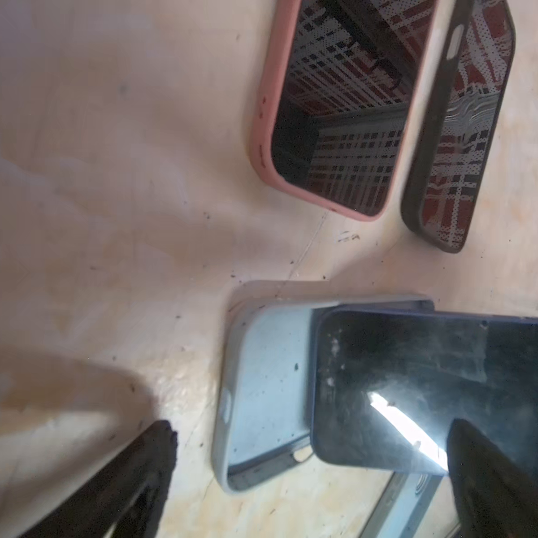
<question>As the camera sees it, on which side, left or right, is the pink-cased phone at pixel <338, 108> free to be touched without a sideways swipe also catching the black-cased phone at pixel <460, 139>? Format: JSON</question>
<answer>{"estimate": "left"}</answer>
<question>From the camera's viewpoint, would 'go right of the pink-cased phone at pixel <338, 108>' be a good hint for finding the black-cased phone at pixel <460, 139>? Format: JSON</question>
<answer>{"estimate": "yes"}</answer>
